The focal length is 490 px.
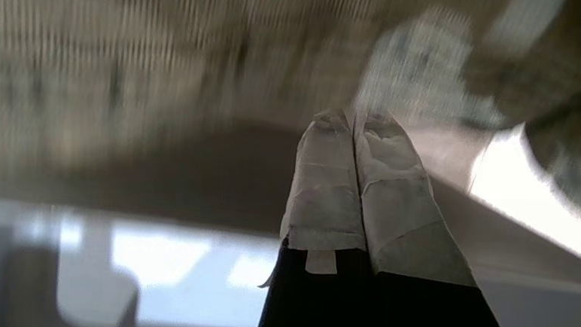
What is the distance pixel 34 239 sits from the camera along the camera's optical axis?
442mm

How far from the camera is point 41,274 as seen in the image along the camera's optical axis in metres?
0.45

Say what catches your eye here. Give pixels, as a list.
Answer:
- denim (127, 3)

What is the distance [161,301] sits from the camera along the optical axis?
1.592 ft

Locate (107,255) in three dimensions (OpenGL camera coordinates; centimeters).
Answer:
(-16.9, -8.4, -46.5)

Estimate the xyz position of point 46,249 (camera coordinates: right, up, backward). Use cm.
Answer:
(-21.9, -7.7, -45.1)

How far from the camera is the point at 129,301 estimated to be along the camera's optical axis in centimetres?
48.0

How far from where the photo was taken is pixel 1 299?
0.42m

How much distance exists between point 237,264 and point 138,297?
99 millimetres

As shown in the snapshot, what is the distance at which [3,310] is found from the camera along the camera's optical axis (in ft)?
1.39

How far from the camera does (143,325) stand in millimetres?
482

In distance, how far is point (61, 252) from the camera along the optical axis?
0.46 meters
